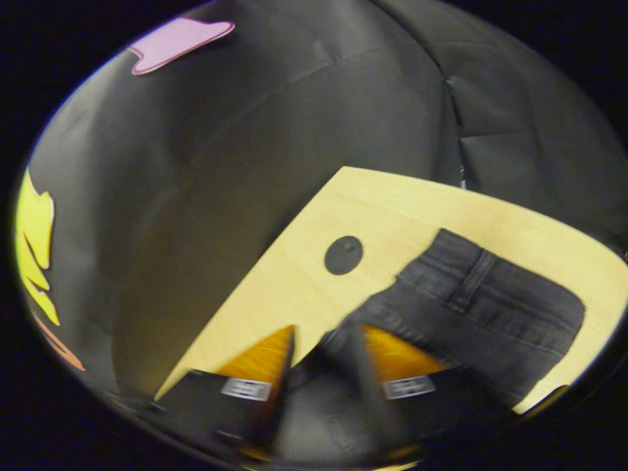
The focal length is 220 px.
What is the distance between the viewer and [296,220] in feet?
1.302

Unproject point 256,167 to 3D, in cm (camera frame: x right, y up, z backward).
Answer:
(-9.5, 12.6, -32.3)

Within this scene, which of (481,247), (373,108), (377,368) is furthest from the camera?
(373,108)

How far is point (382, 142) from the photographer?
39.0 centimetres

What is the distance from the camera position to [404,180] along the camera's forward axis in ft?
0.928

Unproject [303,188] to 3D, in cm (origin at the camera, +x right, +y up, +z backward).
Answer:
(-2.0, 10.1, -39.3)

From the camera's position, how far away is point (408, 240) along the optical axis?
0.229 metres

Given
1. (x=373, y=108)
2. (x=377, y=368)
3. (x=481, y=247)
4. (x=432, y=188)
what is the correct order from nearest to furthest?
(x=377, y=368) < (x=481, y=247) < (x=432, y=188) < (x=373, y=108)

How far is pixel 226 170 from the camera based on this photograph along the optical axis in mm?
295

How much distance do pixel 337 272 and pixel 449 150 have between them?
0.512 m

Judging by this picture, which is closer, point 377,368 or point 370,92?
point 377,368

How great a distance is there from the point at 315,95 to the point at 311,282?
365 millimetres

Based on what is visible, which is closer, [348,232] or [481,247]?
[481,247]

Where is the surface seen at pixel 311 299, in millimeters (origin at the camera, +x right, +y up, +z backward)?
(-5, -98, -271)

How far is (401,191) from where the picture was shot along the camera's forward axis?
0.275 m

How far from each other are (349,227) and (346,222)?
0.013 m

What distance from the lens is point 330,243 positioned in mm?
310

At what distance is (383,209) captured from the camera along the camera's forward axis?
0.280 m

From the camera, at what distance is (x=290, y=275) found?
1.065 feet

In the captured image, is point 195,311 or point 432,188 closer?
point 432,188

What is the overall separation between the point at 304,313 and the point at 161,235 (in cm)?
25.8

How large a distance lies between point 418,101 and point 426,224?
0.365 metres

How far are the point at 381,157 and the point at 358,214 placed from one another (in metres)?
0.201
